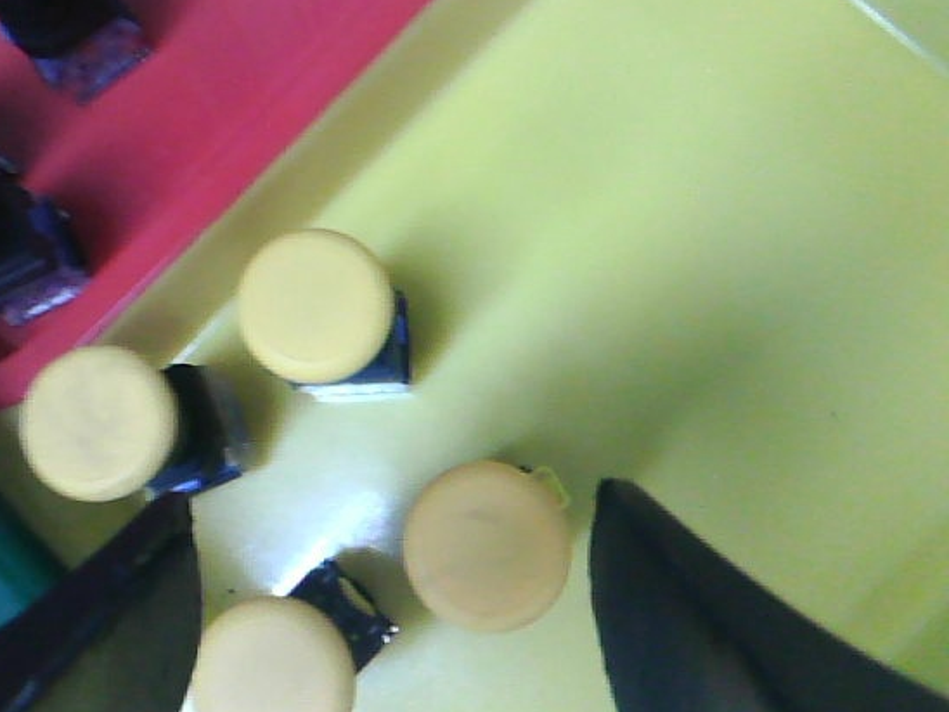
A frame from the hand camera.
tool tip to the yellow tray located at (707,236) along axis: 6.6 inches
the red tray located at (276,28) approach depth from the jaw tips: 8.6 inches
wrist-cam vertical offset from the gripper's centerline to the red tray located at (276,28): up by 2.4 inches
L/R of the red tray located at (276,28) w.r.t. gripper: left
